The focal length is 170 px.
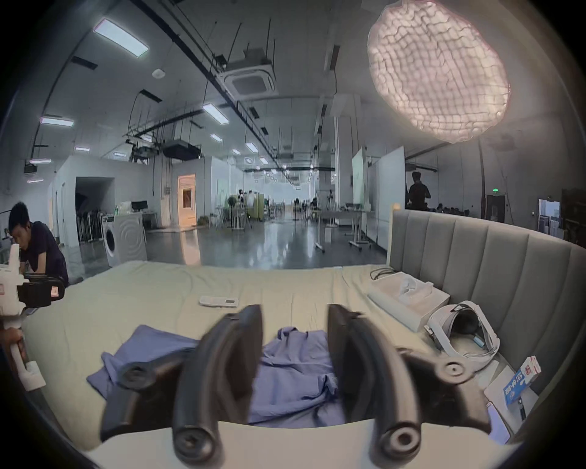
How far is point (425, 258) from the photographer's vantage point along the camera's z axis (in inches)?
24.92

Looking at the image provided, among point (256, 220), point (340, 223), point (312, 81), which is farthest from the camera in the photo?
point (256, 220)

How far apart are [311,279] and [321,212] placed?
2458 mm

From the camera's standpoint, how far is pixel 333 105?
3788 millimetres

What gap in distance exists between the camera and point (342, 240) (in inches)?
161.88

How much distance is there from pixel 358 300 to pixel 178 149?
766.2 cm

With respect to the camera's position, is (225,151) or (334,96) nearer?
(334,96)

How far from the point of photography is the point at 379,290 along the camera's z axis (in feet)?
1.934

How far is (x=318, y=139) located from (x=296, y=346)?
25.611 ft

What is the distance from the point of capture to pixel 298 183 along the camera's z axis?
22.930 ft

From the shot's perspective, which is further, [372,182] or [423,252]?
[372,182]

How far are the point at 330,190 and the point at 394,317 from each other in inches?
259.08

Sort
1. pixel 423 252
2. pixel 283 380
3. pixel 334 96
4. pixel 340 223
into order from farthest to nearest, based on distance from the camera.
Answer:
pixel 340 223 > pixel 334 96 > pixel 423 252 > pixel 283 380

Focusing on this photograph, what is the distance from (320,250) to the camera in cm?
325.5

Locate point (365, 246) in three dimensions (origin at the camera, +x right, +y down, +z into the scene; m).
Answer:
(1.548, 0.244, 3.486)

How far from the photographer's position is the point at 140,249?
2122mm

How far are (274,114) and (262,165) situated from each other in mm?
2269

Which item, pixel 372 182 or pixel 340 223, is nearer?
pixel 372 182

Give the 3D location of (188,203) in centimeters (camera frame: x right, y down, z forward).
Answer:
(-460.8, -139.2, 672.5)

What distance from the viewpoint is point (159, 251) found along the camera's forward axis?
123.59 inches

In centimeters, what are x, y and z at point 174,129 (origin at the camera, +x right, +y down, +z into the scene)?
(-487.7, -433.8, 522.7)

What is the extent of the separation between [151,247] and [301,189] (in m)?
5.738

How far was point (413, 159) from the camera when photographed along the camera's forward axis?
19.329ft
